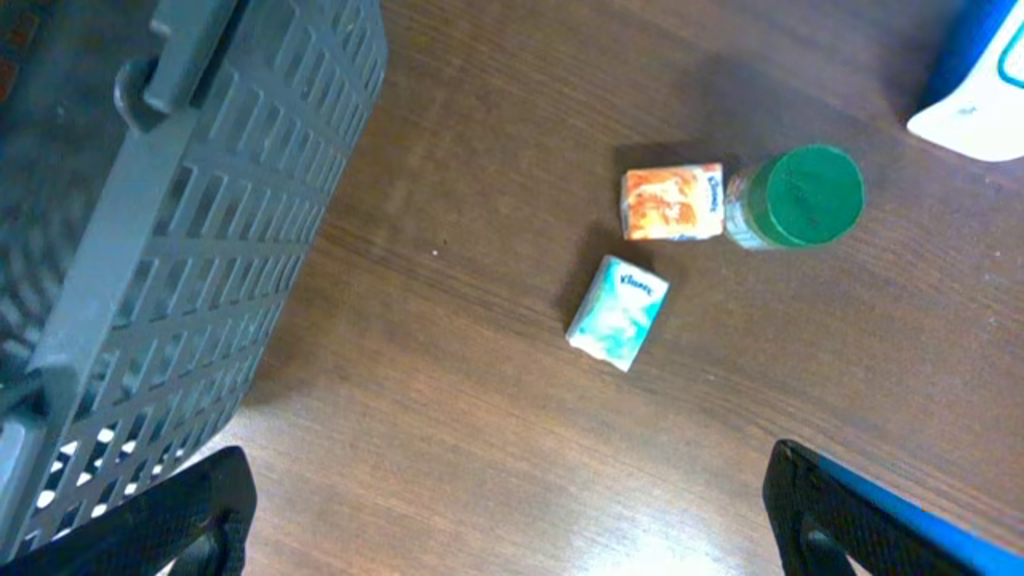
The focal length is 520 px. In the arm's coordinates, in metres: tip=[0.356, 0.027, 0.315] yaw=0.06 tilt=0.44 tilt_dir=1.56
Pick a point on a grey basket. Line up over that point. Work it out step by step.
Grey basket: pixel (160, 240)
Spot straight below the gripper: (500, 325)
Error right in the image ≈ -0.124 m
Error up in the image ≈ 0.050 m
Image right, in the arm's axes = (cos(yaw), sin(yaw)) = (cos(0.06), sin(0.06)) = (0.998, 0.060)
Image up, in the arm's axes = (-sin(yaw), cos(yaw)) = (-0.060, 0.998)
Move = error right * image right + error up * image up = -0.124 * (0.998, 0.060) + 0.050 * (-0.060, 0.998) = (-0.127, 0.042) m
Target = tip + move = (0.356, 0.027) + (-0.127, 0.042) = (0.229, 0.069) m
Length of the move = sqrt((-0.127)^2 + 0.042^2) = 0.134 m
Lined up to begin with (within 0.02 m)? 0.134 >= 0.02, so no
